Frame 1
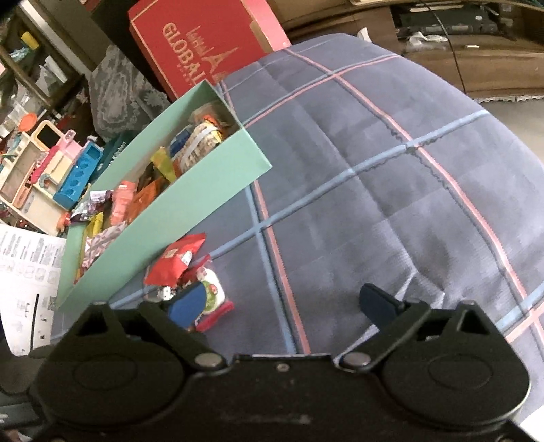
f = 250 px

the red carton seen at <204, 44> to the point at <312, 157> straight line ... 487 millimeters
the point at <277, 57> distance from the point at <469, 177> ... 425 millimeters
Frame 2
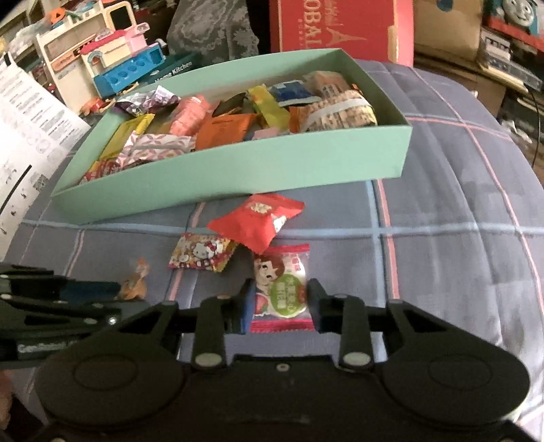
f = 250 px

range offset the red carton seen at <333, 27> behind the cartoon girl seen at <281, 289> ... 293 millimeters
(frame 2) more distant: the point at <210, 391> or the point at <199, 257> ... The point at <199, 257>
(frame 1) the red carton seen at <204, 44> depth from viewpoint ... 475 millimeters
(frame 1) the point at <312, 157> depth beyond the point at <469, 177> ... 79 millimeters
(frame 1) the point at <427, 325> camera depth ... 71 millimeters
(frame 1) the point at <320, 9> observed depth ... 485 millimeters
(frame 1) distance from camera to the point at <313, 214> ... 207 millimeters
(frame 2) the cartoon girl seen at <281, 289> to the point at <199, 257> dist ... 78 millimeters
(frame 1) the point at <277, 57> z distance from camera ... 423 millimeters
